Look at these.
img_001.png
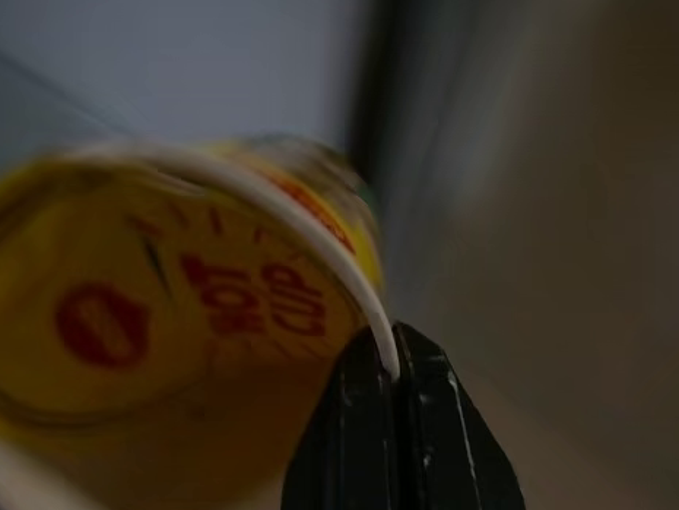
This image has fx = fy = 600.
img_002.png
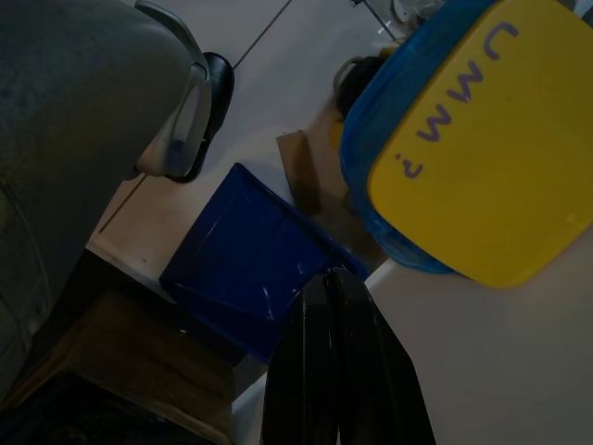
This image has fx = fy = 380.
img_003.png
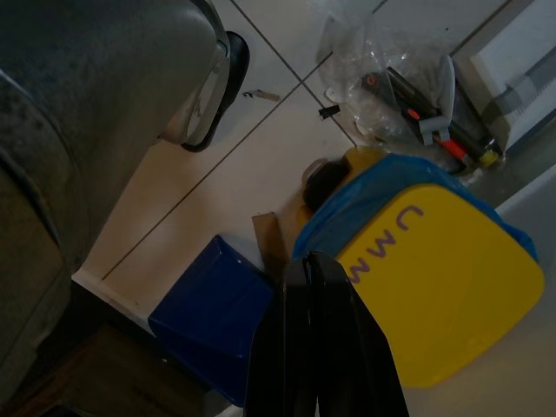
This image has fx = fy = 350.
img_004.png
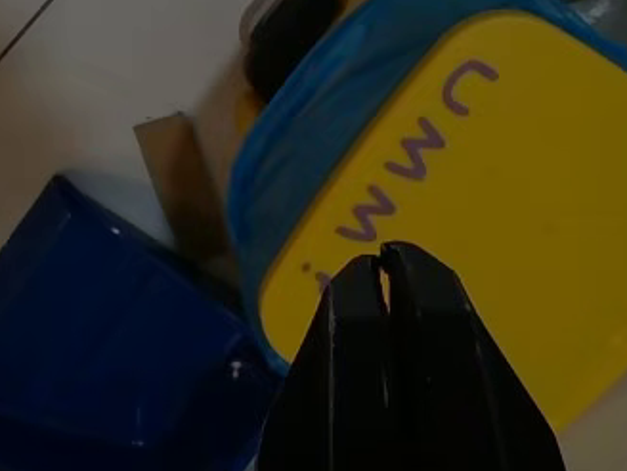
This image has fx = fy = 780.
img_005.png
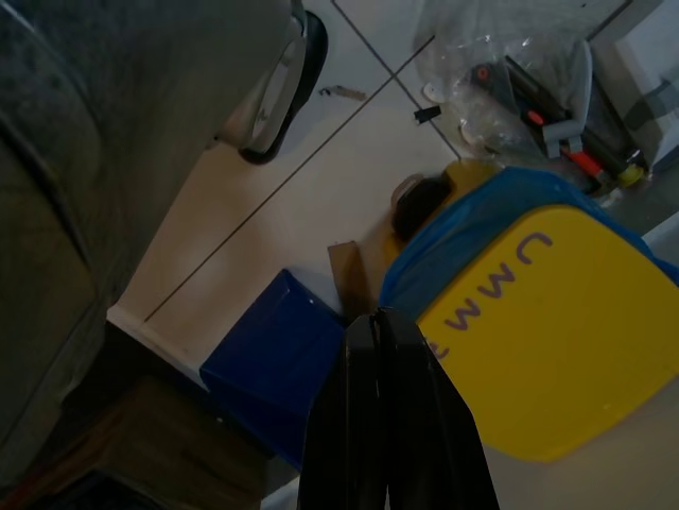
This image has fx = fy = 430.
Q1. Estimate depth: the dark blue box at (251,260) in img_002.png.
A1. 72.8 centimeters.

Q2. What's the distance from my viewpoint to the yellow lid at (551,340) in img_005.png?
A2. The yellow lid at (551,340) in img_005.png sits about 41.5 centimeters away.

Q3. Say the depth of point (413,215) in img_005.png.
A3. 64.3 centimeters or so.

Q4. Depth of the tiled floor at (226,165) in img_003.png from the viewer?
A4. 66.8 centimeters from the camera.

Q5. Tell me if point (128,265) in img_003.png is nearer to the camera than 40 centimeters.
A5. Nope

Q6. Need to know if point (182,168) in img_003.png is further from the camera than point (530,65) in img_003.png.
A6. Yep

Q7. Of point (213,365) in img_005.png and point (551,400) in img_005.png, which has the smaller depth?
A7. Point (551,400) in img_005.png is closer to the camera.

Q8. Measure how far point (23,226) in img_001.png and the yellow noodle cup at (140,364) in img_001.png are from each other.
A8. About 4.5 centimeters apart.

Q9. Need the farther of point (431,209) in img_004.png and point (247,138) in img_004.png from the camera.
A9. Point (247,138) in img_004.png, I'd say.

